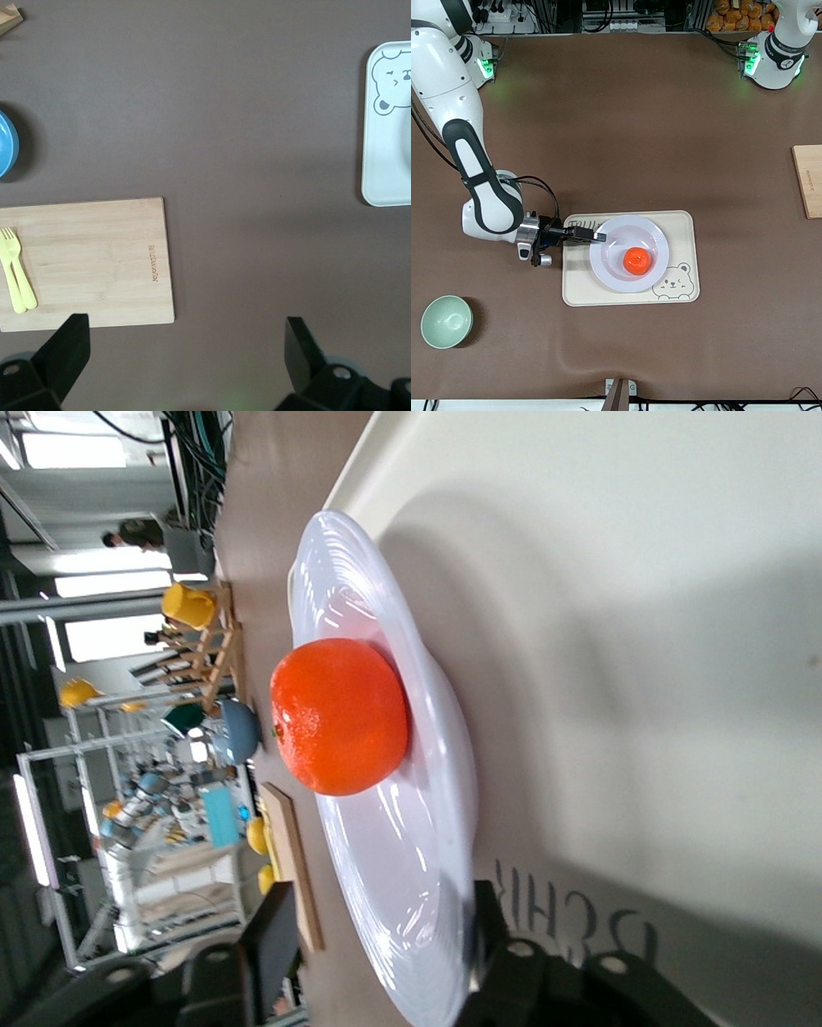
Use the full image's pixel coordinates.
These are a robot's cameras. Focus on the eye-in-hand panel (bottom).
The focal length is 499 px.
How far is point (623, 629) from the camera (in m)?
0.118
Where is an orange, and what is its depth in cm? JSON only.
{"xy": [340, 718], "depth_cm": 21.0}
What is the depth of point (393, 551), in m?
0.233
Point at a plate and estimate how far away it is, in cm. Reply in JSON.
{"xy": [387, 861], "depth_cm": 27.8}
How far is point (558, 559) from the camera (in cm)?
13.4
